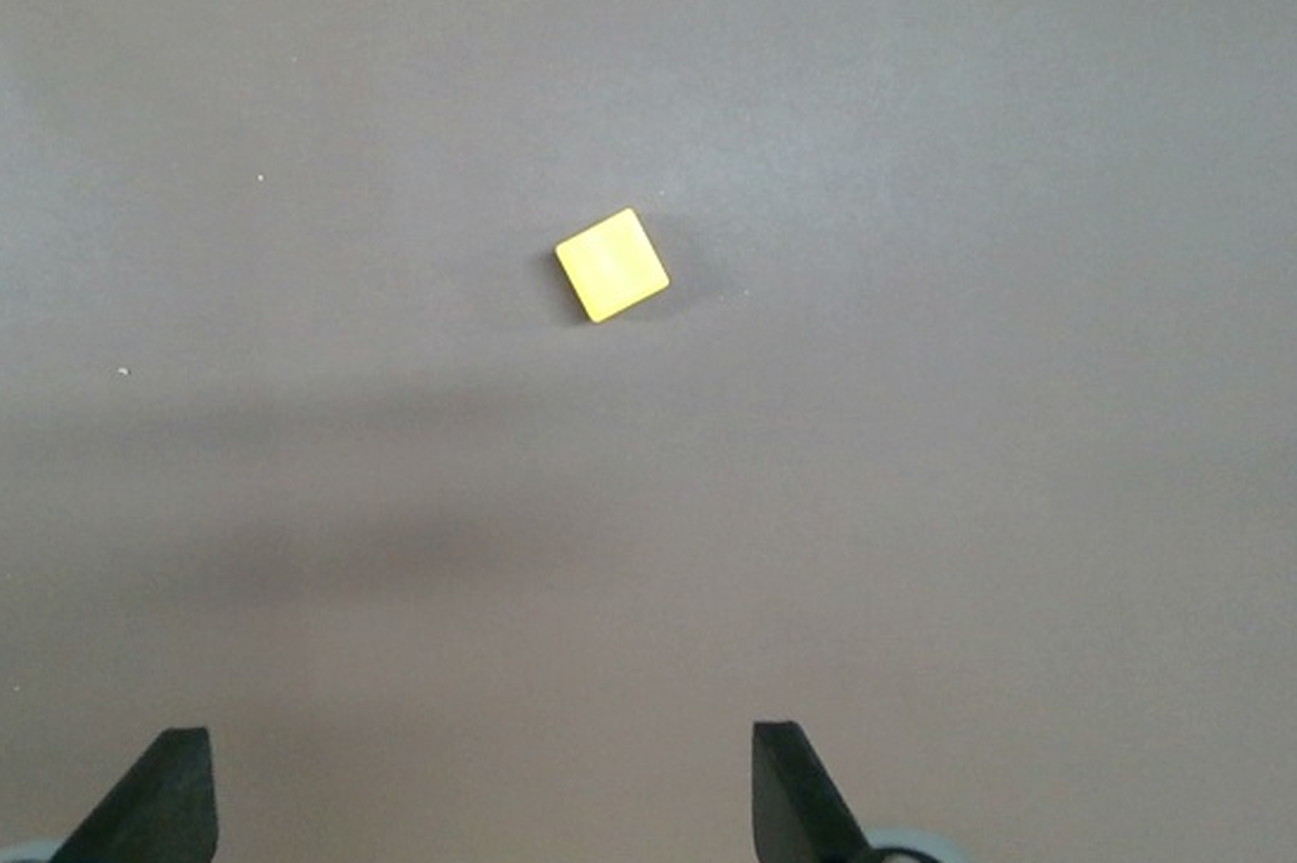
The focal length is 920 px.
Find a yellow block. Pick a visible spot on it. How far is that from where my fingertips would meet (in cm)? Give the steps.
Where the fingertips would meet: at (483, 740), depth ≈ 16.4 cm
Yellow block: at (615, 271), depth ≈ 53.6 cm
Ahead = object depth − fingertip depth = 53.6 − 16.4 = 37.2 cm
Right of the fingertips ≈ 5.2 cm
Down from the fingertips ≈ -13.9 cm
Distance = √(ahead² + right² + down²) = √(37.2² + 5.2² + (-13.9)²) = 40.1 cm
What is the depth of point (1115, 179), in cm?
54.9
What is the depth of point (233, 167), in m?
0.57
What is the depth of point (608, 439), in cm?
58.6
